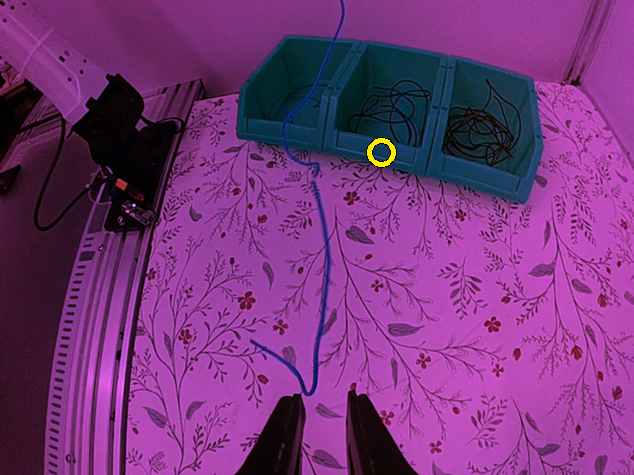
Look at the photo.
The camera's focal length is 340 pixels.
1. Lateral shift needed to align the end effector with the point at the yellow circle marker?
Right by 7.1 centimetres
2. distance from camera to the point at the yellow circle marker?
Approximately 36.3 centimetres
